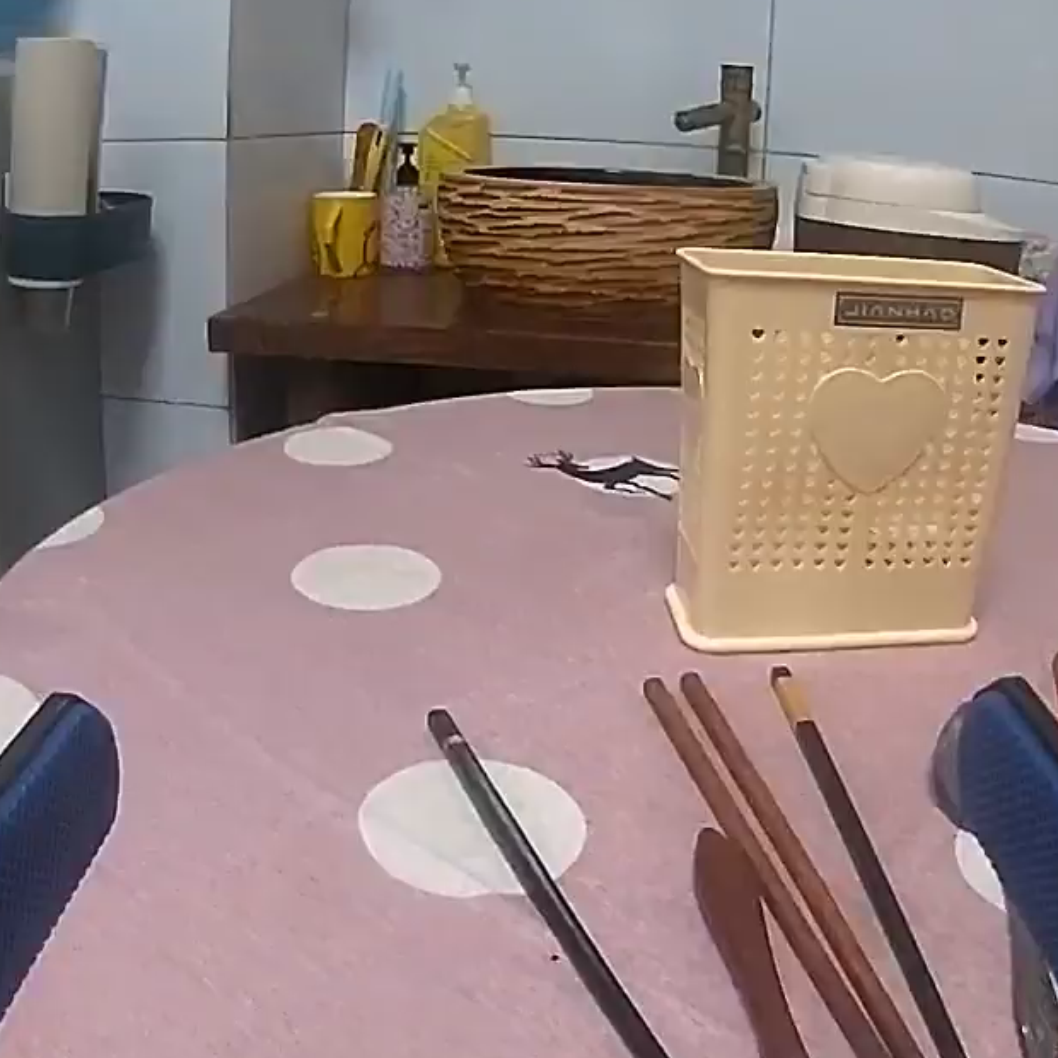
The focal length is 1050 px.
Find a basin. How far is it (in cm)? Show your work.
Location: (529, 232)
Edges: (606, 303), (608, 170)
Apparent size = sqrt((608 - 606)**2 + (303 - 170)**2) = 133 px
Physical size ~ 13.3 cm
Distance = focal length * physical size / apparent size = 1050 * 13.3 / 133 = 105.0 cm
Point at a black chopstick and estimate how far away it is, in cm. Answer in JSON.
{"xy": [596, 971], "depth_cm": 23.8}
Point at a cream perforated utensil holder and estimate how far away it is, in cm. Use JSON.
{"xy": [852, 395], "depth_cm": 38.6}
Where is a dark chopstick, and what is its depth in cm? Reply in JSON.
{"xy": [785, 686], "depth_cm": 37.5}
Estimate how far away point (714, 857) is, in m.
0.279
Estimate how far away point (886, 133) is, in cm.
136.8
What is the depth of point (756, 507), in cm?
40.1
